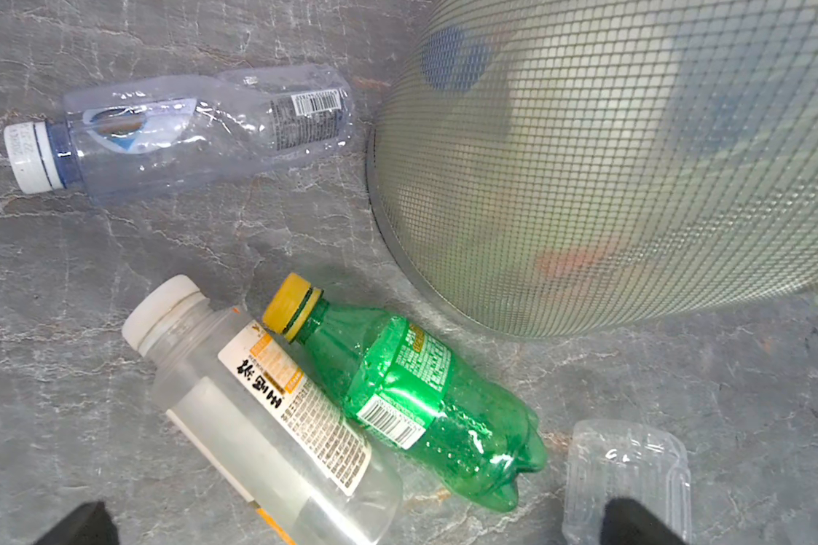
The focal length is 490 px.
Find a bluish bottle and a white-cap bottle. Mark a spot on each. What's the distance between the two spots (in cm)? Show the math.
Bluish bottle: at (183, 141), depth: about 25.5 cm
White-cap bottle: at (266, 422), depth: about 21.7 cm
Offset in the image plane: about 13.3 cm
Depth offset = 25.5 - 21.7 = 3.8 cm
Straight-line distance = sqrt(offset in the image plane^2 + depth offset^2) = sqrt(13.3^2 + 3.8^2) = 13.8 cm
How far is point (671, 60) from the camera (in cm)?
14.5
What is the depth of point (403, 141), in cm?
29.9
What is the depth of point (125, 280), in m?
0.271
